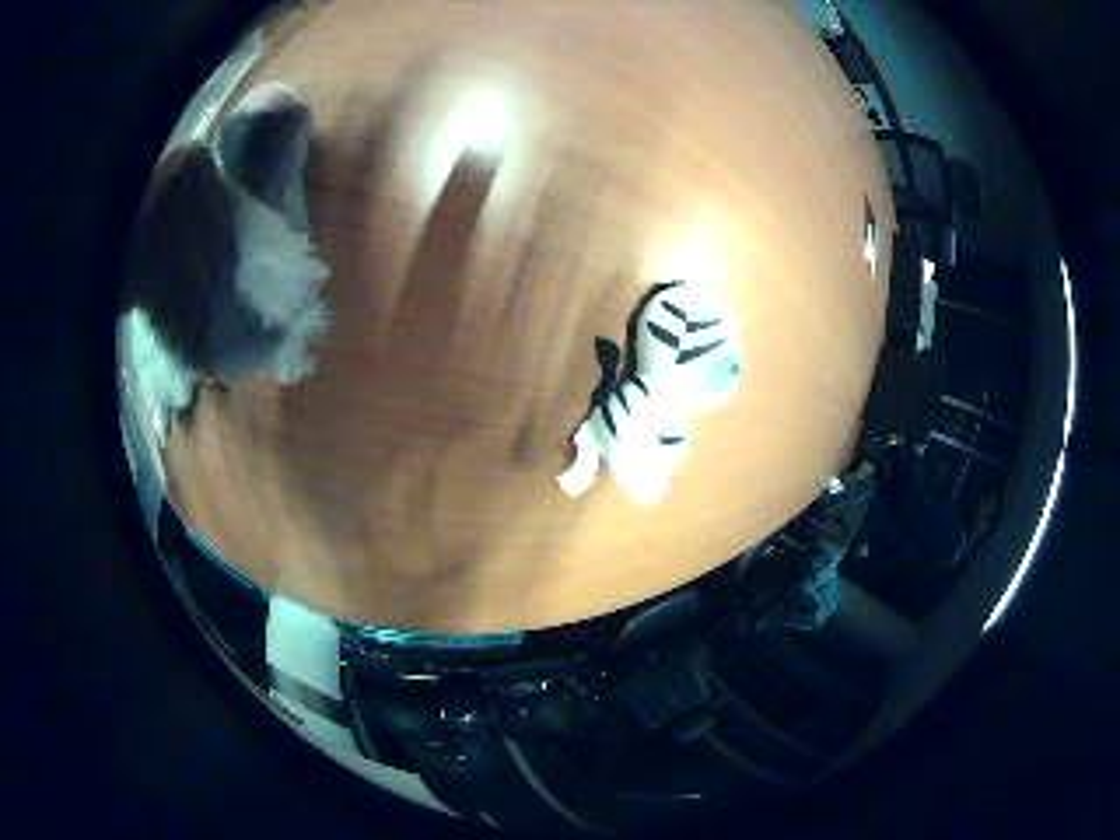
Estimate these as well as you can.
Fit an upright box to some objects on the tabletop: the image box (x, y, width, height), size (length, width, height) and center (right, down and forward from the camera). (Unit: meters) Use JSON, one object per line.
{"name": "white tiger toy", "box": [556, 280, 190, 224], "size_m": [0.120, 0.048, 0.050], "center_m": [0.044, -0.009, 0.126]}

